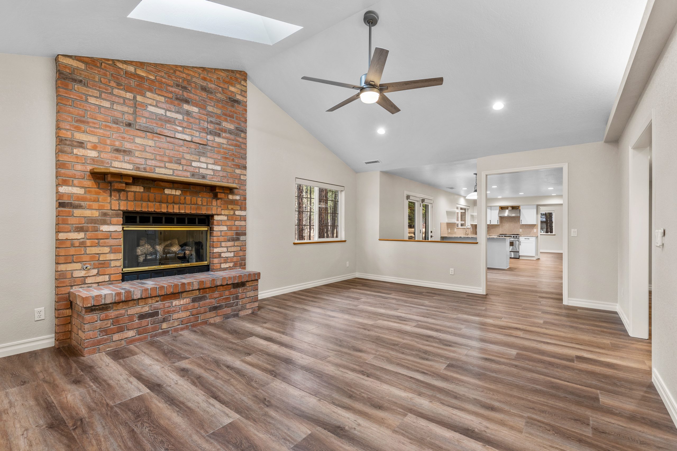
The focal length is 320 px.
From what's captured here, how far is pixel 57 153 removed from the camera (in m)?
2.90

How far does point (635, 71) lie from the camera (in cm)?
238

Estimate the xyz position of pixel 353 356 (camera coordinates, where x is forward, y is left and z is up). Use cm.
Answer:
(270, -13, -111)

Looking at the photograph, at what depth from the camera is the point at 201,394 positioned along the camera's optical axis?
208 centimetres

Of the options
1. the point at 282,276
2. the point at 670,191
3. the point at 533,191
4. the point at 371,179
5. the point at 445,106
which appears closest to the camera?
the point at 670,191

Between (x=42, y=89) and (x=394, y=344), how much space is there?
3.96m

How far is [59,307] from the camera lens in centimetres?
290

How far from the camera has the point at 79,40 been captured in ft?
8.98

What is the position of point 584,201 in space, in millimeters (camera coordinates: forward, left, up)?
(4422, -3400, 329)

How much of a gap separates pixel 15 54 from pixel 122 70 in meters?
0.78

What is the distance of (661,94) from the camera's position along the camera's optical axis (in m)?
2.12

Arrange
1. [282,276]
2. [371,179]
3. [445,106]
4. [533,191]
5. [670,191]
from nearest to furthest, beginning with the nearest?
[670,191]
[445,106]
[282,276]
[371,179]
[533,191]

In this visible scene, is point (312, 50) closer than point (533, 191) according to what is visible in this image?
Yes

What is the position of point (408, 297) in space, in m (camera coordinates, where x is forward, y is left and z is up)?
(4.96, -1.08, -1.12)

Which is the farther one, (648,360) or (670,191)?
(648,360)

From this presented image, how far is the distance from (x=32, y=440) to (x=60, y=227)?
190 cm

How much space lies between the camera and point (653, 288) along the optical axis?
7.34 ft

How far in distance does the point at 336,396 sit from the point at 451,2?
10.6 ft

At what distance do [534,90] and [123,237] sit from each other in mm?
4706

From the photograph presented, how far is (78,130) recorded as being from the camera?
117 inches

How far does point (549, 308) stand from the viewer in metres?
4.35

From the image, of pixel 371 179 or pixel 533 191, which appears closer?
pixel 371 179

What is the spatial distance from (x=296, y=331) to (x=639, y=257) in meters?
3.44
